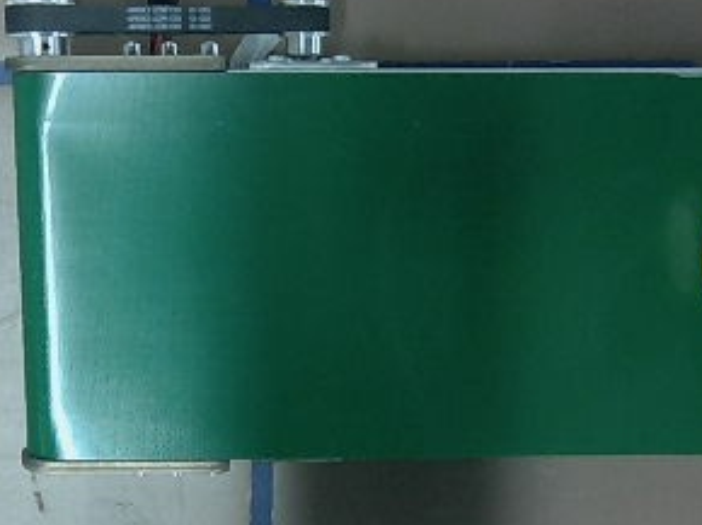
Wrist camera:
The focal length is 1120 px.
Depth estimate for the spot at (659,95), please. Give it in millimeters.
431 millimetres

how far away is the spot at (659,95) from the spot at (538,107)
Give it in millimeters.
45 millimetres

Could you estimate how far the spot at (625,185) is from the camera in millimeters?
435 millimetres

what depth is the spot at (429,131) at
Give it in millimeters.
423 millimetres

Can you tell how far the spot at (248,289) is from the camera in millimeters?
424 millimetres

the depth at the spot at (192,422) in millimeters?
430 millimetres

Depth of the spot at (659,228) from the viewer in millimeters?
440 millimetres

